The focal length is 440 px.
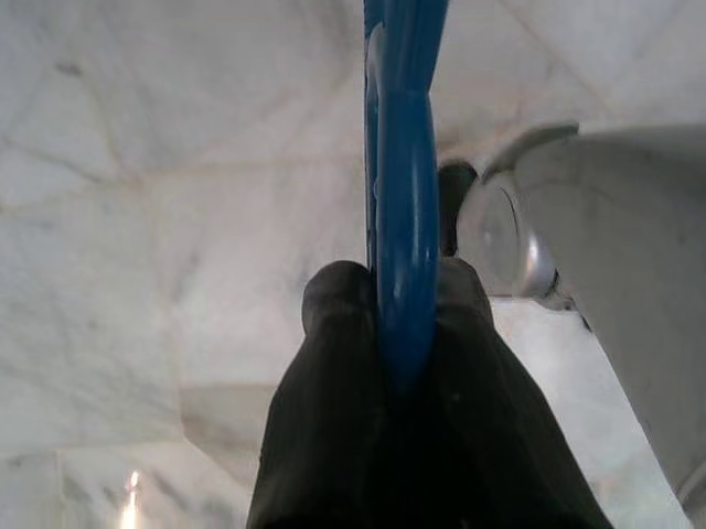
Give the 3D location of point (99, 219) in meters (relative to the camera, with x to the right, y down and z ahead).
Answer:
(-0.364, -0.074, 0.630)

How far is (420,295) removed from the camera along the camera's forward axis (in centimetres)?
6.5

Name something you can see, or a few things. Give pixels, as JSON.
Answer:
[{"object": "blue hanger", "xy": [405, 165]}]

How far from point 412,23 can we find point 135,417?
77.2 cm

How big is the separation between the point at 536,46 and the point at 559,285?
0.42m

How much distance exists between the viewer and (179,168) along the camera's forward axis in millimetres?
599

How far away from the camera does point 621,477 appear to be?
2.134ft

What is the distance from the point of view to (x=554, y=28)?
0.53m

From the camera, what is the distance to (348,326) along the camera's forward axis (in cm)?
7.0

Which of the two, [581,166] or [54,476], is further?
[54,476]

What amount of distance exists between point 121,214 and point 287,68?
1.020ft

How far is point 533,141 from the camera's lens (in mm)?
245

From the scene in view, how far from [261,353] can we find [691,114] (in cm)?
64.0

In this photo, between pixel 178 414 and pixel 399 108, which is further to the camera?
pixel 178 414

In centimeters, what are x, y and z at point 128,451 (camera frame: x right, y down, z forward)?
(-35.1, 28.3, 68.9)

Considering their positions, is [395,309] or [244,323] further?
[244,323]

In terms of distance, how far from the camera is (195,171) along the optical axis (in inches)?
23.50

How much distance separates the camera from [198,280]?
0.62 meters
